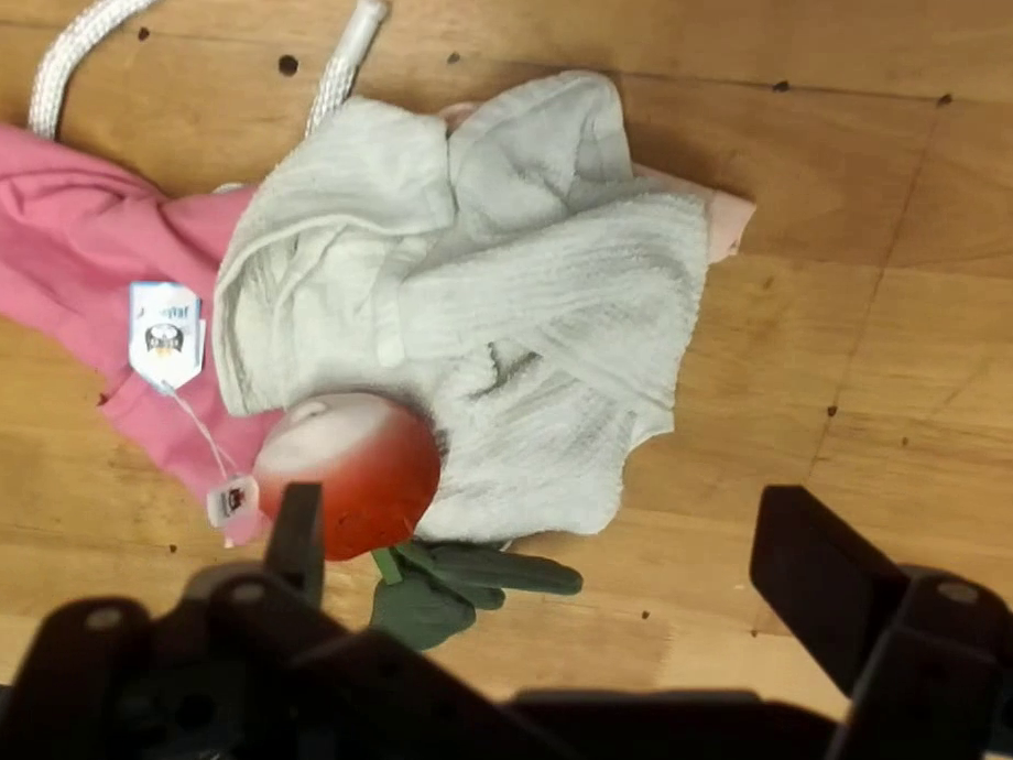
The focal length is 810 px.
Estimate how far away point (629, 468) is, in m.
0.449
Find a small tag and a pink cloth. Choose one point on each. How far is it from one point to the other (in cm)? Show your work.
Small tag: pixel (169, 326), depth ≈ 38.1 cm
Pink cloth: pixel (51, 229), depth ≈ 40.0 cm
Difference across the image ≈ 8.1 cm
Depth difference = 40.0 - 38.1 = 1.9 cm
Straight-line distance = √(difference across the image² + depth difference²) = √(8.1² + 1.9²) = 8.3 cm
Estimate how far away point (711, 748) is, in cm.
8.7
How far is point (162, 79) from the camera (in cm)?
38.9
